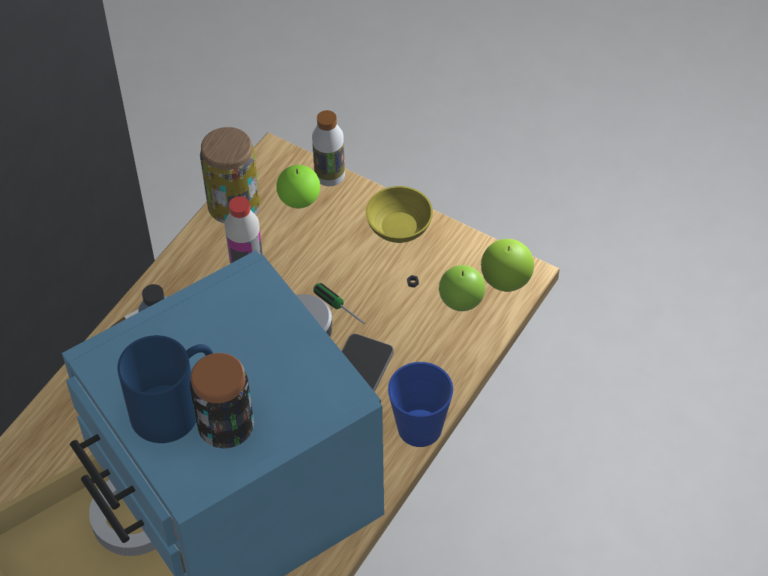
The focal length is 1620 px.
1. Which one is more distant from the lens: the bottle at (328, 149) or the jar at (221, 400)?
The bottle is farther.
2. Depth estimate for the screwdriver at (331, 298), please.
It's about 2.40 m away.
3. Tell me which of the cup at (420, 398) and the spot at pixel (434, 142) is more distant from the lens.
It would be the spot at pixel (434, 142).
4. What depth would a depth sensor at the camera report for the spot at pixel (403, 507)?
Its depth is about 3.13 m.
